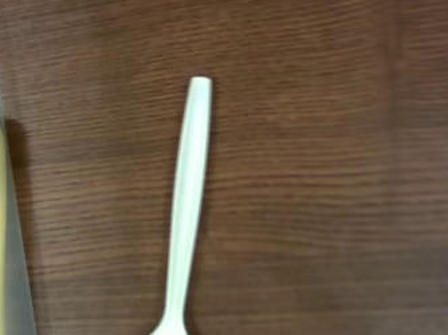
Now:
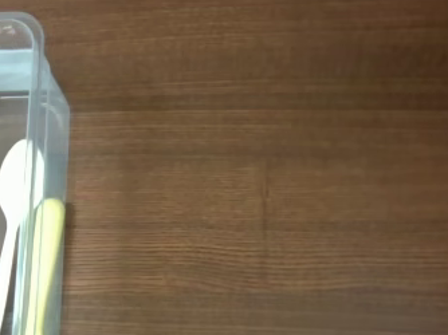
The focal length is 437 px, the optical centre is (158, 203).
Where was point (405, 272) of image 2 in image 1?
out of view
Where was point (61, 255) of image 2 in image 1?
[14, 217]
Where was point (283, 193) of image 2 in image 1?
[434, 47]
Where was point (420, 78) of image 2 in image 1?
out of view
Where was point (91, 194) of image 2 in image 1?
[49, 98]
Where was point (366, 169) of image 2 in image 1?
out of view
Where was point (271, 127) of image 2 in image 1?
out of view
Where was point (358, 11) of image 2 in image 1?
out of view
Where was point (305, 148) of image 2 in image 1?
out of view
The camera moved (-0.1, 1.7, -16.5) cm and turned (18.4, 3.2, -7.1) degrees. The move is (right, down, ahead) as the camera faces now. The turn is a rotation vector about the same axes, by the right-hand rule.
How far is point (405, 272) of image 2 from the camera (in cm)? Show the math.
Same point in image 1: out of view, so can't triangulate
Depth: about 32.1 cm
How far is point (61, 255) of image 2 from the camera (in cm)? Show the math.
Same point in image 1: (14, 217)
Lens distortion: small
With the camera's turn undone = (14, 217) rotated by (-18.4, -3.2, 7.1) degrees = (-33, 344)
Disparity in x = -33 - 61 = -94 px
Pixels from centre = -33 - 158 = -191 px
Depth = (focal length * move right - pixels from centre * move ahead) / disparity = (437 * (-0.1) - (-191) * (-16.5)) / (-94) = (-43.7 - 3151.5) / (-94) = -3195.2 / (-94) = 34.0 cm
